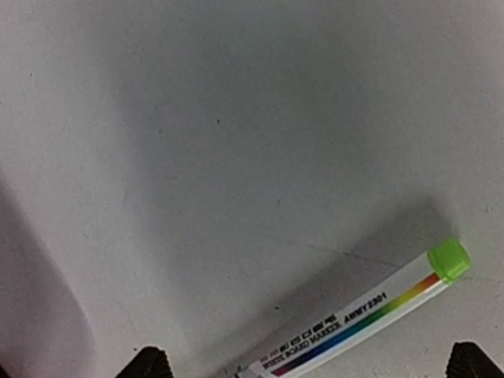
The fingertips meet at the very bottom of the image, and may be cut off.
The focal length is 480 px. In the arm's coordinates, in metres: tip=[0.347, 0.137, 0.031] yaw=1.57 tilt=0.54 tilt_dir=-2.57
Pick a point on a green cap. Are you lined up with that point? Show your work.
Green cap: at (449, 258)
Spot straight below the gripper: (349, 321)
Offset right in the picture ≈ 0.025 m
Offset up in the picture ≈ 0.018 m
Picture right, in the arm's axes = (cos(yaw), sin(yaw)) = (cos(1.57), sin(1.57)) = (0.001, 1.000)
Picture up, in the arm's axes = (-sin(yaw), cos(yaw)) = (-1.000, 0.001)
Move = offset right × picture right + offset up × picture up = 0.025 × (0.001, 1.000) + 0.018 × (-1.000, 0.001) = (-0.018, 0.025) m
New position = tip + move = (0.347, 0.137) + (-0.018, 0.025) = (0.329, 0.162) m
Length of the move = √((-0.018)² + 0.025²) = 0.031 m
Lined up (within 0.02 m)? 0.031 ≥ 0.02, so no
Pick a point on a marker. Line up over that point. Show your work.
Marker: at (423, 278)
Spot straight below the gripper: (349, 321)
Offset right in the picture ≈ 0.019 m
Offset up in the picture ≈ 0.014 m
Picture right, in the arm's axes = (cos(yaw), sin(yaw)) = (cos(1.57), sin(1.57)) = (0.001, 1.000)
Picture up, in the arm's axes = (-sin(yaw), cos(yaw)) = (-1.000, 0.001)
Move = offset right × picture right + offset up × picture up = 0.019 × (0.001, 1.000) + 0.014 × (-1.000, 0.001) = (-0.014, 0.019) m
New position = tip + move = (0.347, 0.137) + (-0.014, 0.019) = (0.333, 0.156) m
Length of the move = √((-0.014)² + 0.019²) = 0.024 m
Already lined up (within 0.02 m)? 0.024 ≥ 0.02, so no
